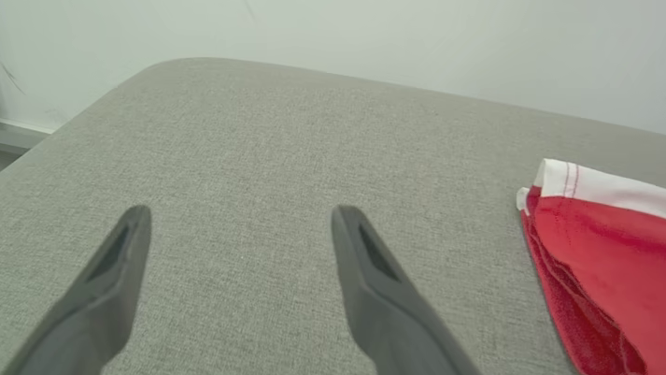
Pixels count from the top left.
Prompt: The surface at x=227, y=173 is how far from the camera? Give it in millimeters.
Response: 299 millimetres

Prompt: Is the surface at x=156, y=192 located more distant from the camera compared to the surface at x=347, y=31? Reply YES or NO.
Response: NO

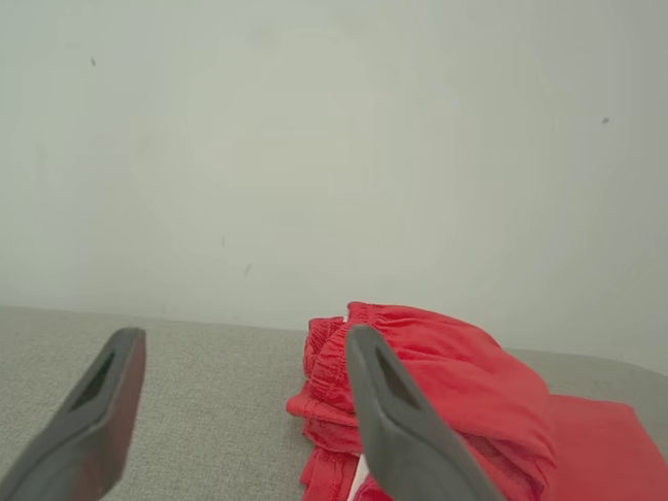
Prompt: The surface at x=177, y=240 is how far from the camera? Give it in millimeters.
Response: 620 millimetres

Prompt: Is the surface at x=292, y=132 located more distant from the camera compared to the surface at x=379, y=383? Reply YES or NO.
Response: YES

